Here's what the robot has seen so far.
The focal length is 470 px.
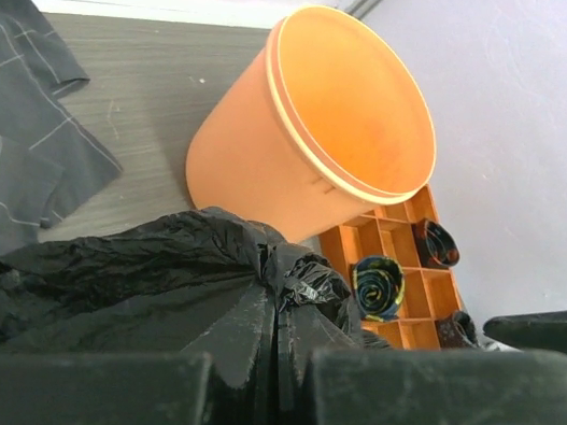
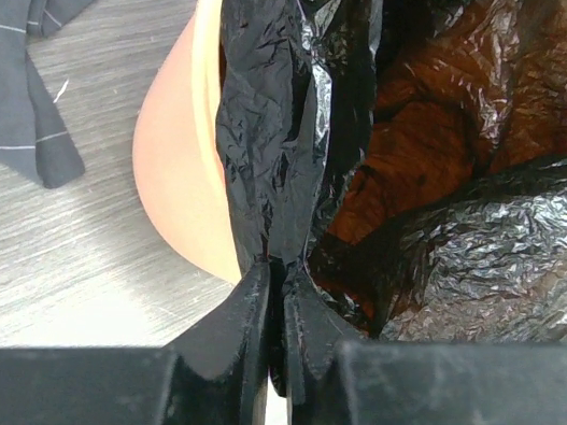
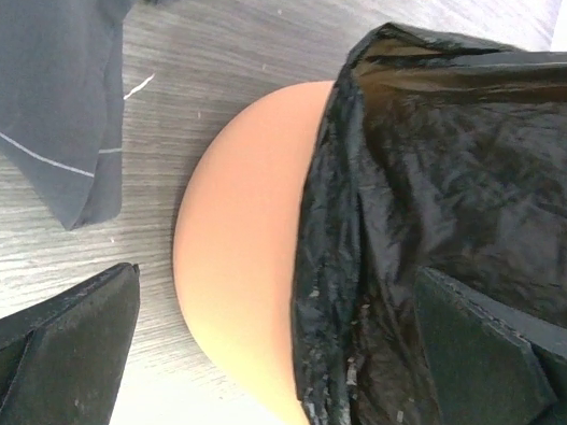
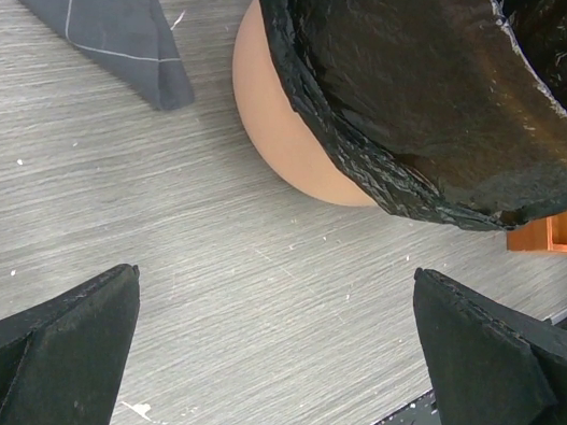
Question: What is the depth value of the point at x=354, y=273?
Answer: about 16.5 inches

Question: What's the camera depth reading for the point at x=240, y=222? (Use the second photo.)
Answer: about 5.6 inches

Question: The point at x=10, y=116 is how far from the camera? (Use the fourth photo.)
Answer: about 12.1 inches

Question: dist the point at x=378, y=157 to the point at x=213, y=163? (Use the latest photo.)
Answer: about 6.5 inches

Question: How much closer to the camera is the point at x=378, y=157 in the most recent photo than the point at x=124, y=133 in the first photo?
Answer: 13.9 inches

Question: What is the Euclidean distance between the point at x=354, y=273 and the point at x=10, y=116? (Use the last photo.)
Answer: about 11.6 inches

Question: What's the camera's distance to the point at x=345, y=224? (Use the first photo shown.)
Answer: about 30.4 inches

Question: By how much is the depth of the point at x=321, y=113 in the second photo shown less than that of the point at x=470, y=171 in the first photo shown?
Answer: 29.4 inches

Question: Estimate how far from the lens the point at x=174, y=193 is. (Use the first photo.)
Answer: about 24.0 inches

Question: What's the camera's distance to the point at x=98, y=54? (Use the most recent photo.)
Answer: about 12.6 inches

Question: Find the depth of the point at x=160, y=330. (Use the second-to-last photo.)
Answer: about 11.2 inches

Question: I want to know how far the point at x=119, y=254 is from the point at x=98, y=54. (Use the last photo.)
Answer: about 5.5 inches

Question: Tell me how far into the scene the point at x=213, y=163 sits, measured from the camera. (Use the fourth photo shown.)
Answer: about 14.6 inches

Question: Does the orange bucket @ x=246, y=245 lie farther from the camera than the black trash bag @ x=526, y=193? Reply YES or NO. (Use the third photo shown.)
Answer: YES

